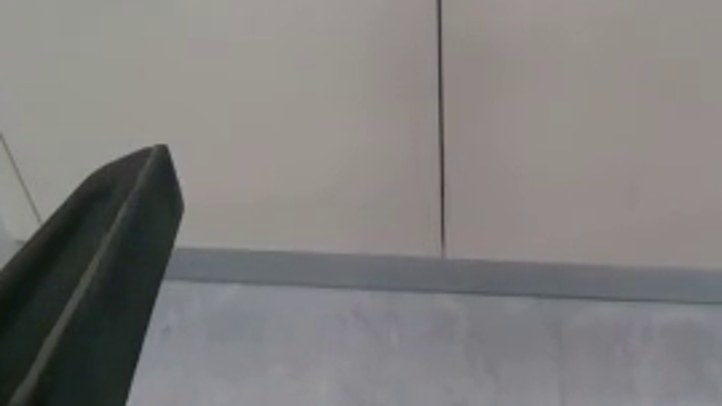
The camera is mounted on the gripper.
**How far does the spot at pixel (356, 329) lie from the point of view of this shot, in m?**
0.956

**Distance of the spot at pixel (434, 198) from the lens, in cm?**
81.6

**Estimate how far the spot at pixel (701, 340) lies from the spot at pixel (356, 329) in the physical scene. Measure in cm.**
37.5

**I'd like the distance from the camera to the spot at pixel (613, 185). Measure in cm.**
77.7

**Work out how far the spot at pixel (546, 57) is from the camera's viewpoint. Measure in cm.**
69.0

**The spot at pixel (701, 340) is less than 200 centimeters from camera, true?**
Yep

